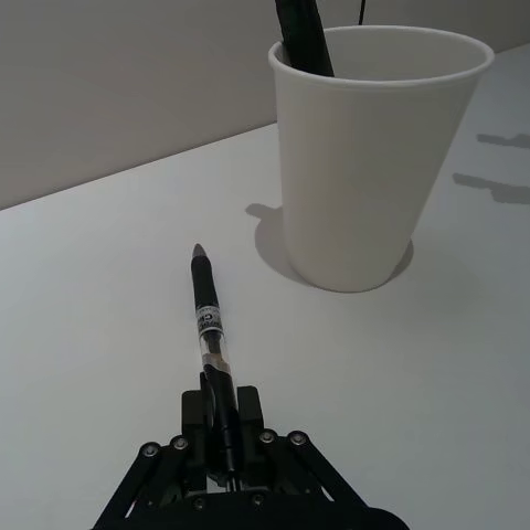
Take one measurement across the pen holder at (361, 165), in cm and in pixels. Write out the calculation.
True size: about 12.9 cm
Edge pixels: (299, 273), (385, 27)
Size in pixels = sqrt((385 - 299)^2 + (273 - 27)^2) = 261 px
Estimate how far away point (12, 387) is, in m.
0.205
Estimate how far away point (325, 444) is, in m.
0.174
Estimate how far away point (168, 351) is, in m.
0.215
